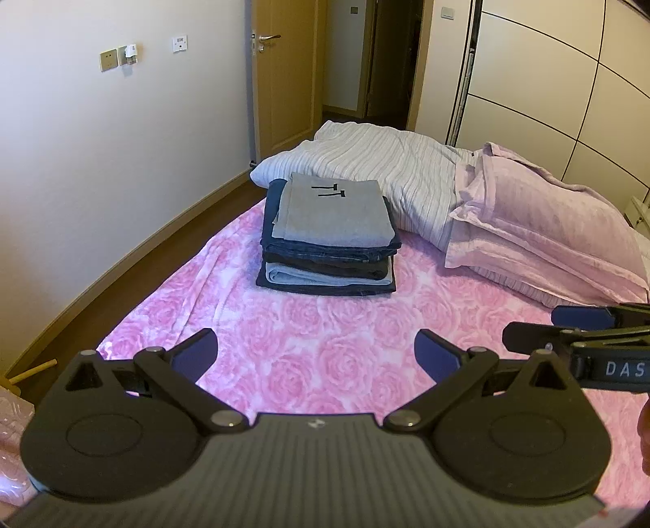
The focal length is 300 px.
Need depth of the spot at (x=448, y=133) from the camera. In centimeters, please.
174.4 centimeters.
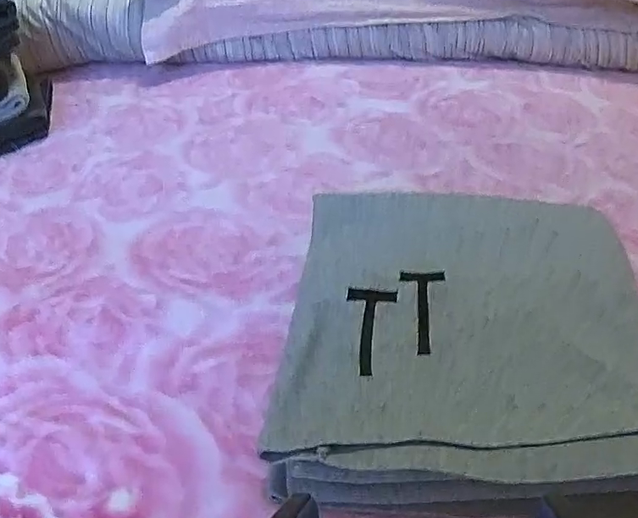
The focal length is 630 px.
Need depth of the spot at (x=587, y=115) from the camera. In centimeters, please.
68.2 centimeters.
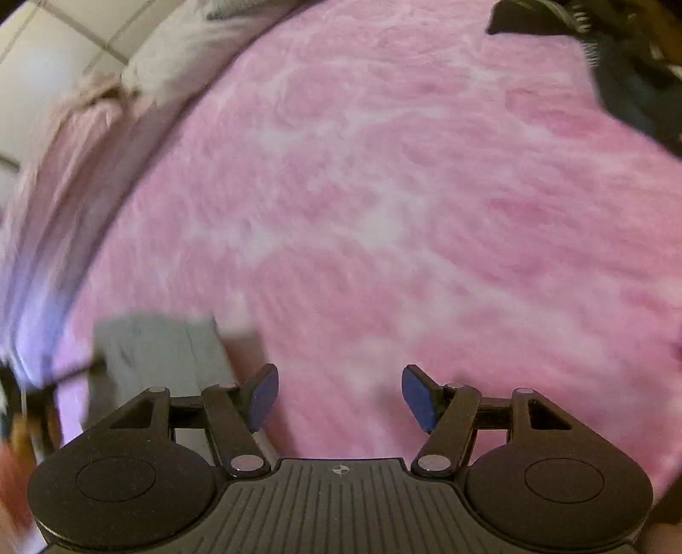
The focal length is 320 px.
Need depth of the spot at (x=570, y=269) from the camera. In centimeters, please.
13.4 centimeters.
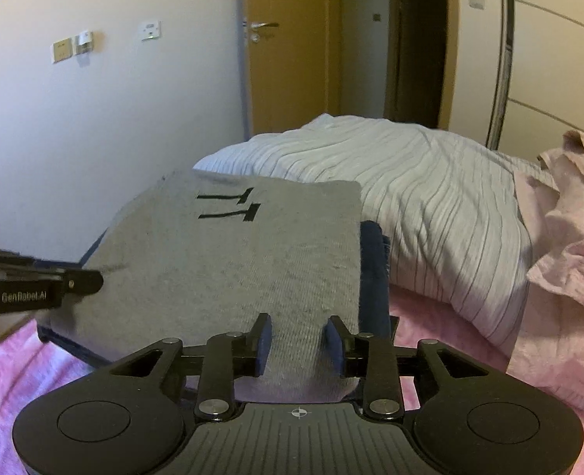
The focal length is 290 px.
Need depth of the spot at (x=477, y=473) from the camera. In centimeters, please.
3.0 centimeters.
